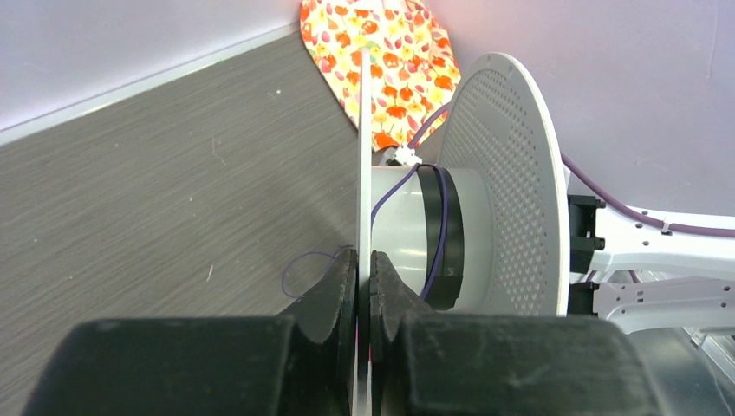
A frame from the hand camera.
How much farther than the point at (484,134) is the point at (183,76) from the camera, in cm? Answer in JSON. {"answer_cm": 48.4}
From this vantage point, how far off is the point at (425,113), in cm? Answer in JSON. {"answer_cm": 74.3}
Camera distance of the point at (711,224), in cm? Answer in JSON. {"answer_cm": 34.2}
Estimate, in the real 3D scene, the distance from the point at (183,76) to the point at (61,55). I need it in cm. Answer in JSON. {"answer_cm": 17.4}
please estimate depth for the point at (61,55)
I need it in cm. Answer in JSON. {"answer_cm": 53.2}
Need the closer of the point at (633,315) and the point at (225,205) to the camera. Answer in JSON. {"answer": "point at (633,315)"}
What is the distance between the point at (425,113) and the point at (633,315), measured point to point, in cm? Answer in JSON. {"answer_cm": 47.9}
